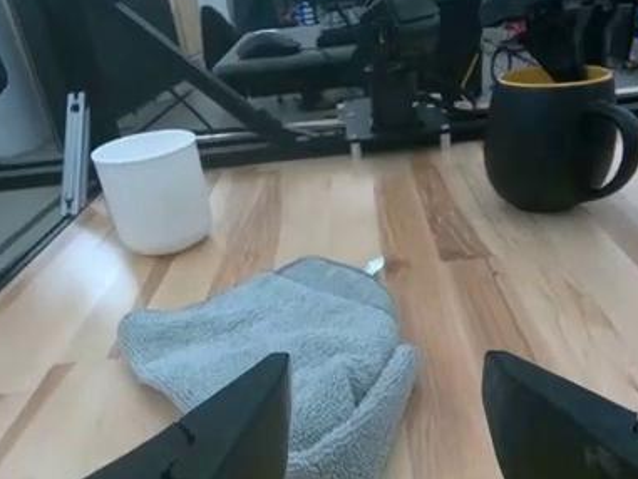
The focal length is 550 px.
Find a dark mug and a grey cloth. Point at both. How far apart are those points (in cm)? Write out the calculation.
Dark mug: pixel (555, 123), depth ≈ 41.5 cm
Grey cloth: pixel (308, 310), depth ≈ 35.4 cm
Difference across the image ≈ 23.2 cm
Depth difference = 41.5 - 35.4 = 6.1 cm
Distance = √(difference across the image² + depth difference²) = √(23.2² + 6.1²) = 24.0 cm
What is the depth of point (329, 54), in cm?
97.1
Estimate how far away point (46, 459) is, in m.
0.280
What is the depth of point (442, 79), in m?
0.685
